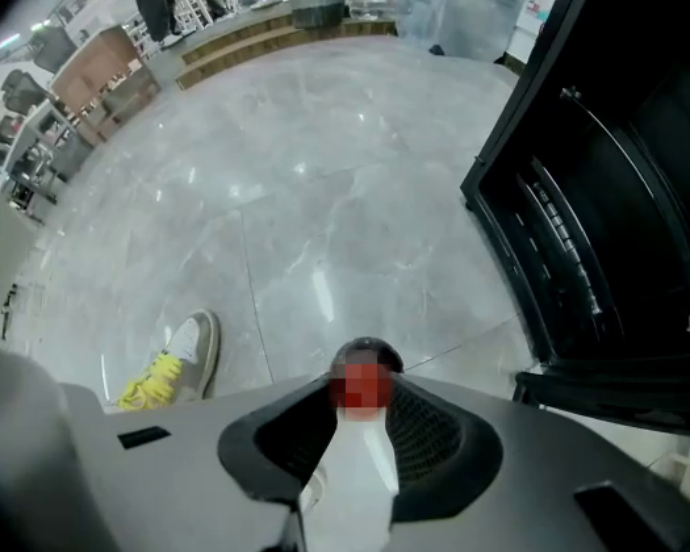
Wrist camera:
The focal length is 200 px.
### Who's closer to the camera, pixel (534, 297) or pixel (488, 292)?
Pixel (534, 297).

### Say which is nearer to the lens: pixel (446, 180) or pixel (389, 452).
Pixel (389, 452).

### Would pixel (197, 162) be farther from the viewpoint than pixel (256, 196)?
Yes.

